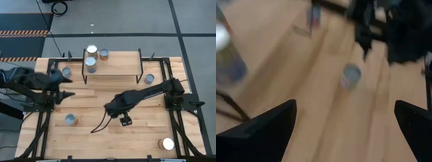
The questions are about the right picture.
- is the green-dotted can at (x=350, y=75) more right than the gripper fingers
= yes
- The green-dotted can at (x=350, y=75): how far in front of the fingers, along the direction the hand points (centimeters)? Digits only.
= 36.4
